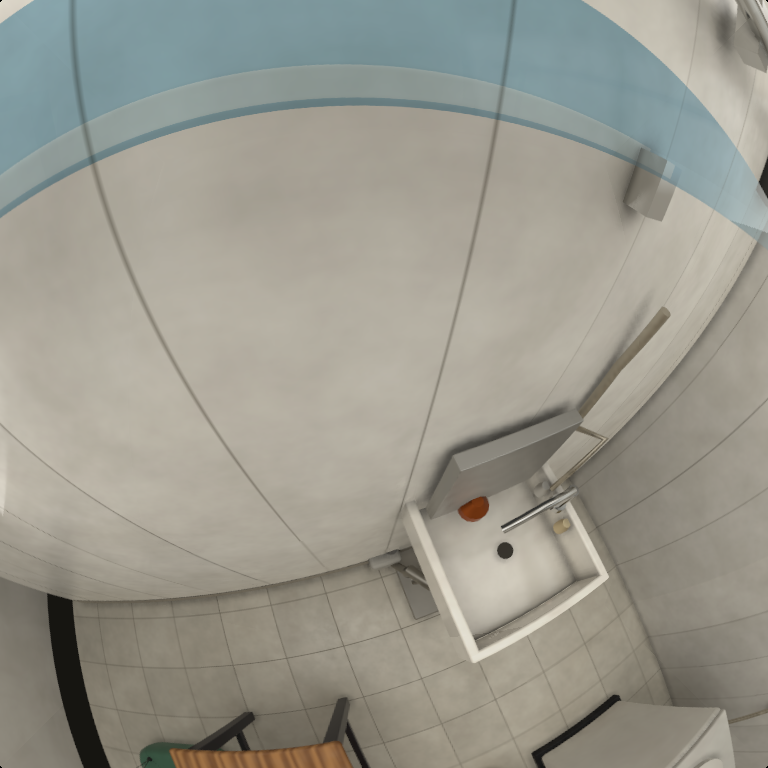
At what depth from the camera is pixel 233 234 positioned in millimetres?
207

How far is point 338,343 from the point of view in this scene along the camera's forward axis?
329 mm

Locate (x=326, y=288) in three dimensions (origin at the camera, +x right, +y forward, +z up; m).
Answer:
(-0.050, 0.274, 0.084)

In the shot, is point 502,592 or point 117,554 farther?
point 502,592

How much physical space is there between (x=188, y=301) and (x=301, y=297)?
0.099 m

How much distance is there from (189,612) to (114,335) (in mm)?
1814

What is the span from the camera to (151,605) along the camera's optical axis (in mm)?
1201

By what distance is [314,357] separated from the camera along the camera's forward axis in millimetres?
333

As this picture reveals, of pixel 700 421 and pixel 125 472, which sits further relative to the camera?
pixel 700 421

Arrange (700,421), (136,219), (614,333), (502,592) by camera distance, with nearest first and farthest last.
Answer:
1. (136,219)
2. (614,333)
3. (502,592)
4. (700,421)

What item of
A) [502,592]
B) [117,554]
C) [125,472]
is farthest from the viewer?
[502,592]

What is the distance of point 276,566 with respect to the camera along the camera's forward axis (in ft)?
3.385

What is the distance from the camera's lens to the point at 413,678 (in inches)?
44.61

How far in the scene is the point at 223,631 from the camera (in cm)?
120.2

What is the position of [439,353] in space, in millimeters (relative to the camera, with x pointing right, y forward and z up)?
(69, 398, 38)

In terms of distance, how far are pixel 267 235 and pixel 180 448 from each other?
0.303 metres

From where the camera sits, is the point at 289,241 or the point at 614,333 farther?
the point at 614,333

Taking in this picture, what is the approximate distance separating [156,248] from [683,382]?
1.687 metres

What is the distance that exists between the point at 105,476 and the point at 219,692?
1.609m

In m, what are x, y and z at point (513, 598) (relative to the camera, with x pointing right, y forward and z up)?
(0.385, 0.772, -0.638)

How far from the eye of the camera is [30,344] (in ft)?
0.574

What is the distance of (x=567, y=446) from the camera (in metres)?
1.098

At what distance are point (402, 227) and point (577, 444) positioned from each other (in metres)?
1.251
